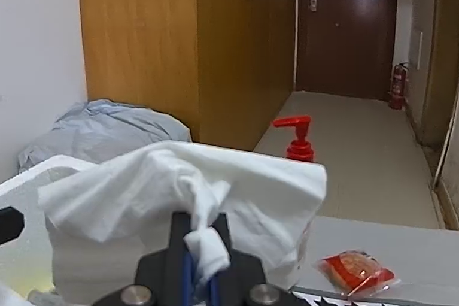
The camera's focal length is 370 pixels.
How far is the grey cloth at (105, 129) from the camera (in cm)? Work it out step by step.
Actual span ≈ 61.4 cm
Opposite edges: (26, 147), (169, 115)
Span in pixels = √((169 - 26)² + (147 - 115)²) = 147 px
Depth = focal length × actual span / span in pixels = 370 × 61.4 / 147 = 154.5 cm
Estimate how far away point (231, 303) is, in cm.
7.9
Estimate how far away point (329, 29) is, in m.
3.516
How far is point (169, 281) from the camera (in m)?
0.085
